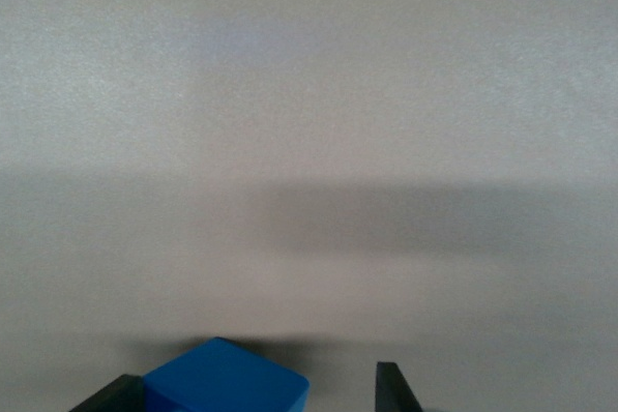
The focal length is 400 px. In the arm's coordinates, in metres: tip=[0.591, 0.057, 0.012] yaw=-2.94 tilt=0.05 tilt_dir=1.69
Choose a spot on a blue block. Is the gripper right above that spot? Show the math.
Blue block: pixel (223, 406)
Spot straight below the gripper: (263, 372)
Offset right in the image ≈ -0.013 m
Offset up in the image ≈ 0.002 m
Image right, in the arm's axes = (cos(yaw), sin(yaw)) = (cos(-2.94), sin(-2.94)) = (-0.980, -0.200)
Image up, in the arm's axes = (-sin(yaw), cos(yaw)) = (0.200, -0.980)
Move = offset right * image right + offset up * image up = -0.013 * (-0.980, -0.200) + 0.002 * (0.200, -0.980) = (0.013, 0.001) m
New position = tip + move = (0.591, 0.057) + (0.013, 0.001) = (0.604, 0.058) m
Distance to move = sqrt(0.013^2 + 0.001^2) = 0.013 m
Lined up (within 0.02 m)? 0.013 < 0.02, so yes
